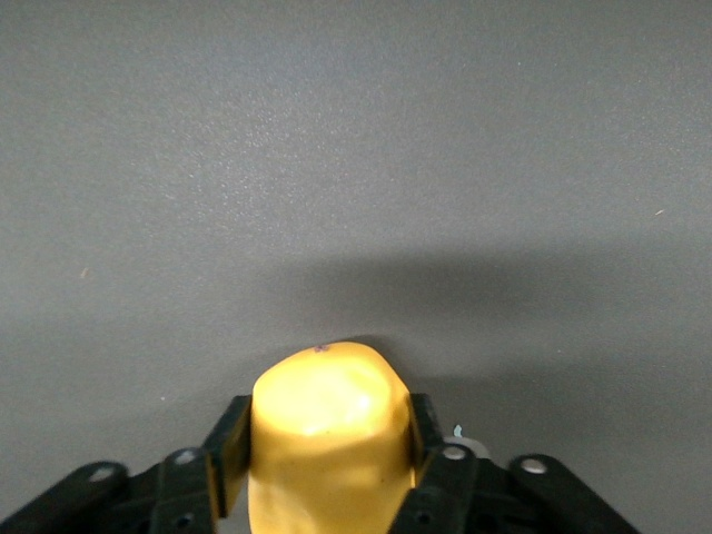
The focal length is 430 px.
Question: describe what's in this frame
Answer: A black two-finger gripper holds a smooth, rounded yellow object at the bottom of the view, against a plain gray surface with soft shadows and a few tiny specks.

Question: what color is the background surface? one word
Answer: Gray

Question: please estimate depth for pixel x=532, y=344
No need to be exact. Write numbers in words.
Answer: seventeen centimetres

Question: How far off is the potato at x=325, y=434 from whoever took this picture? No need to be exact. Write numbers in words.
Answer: thirteen centimetres

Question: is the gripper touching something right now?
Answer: Yes, its two black fingers are on either side of a yellow object.

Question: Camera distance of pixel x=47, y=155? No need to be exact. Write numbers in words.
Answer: seventeen centimetres

